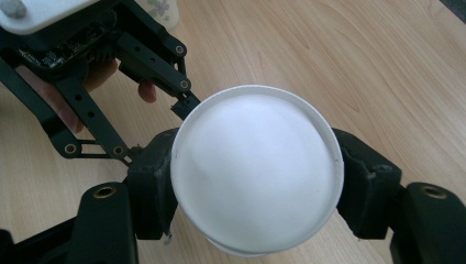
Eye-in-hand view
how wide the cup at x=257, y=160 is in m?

0.054

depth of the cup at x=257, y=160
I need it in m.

0.077

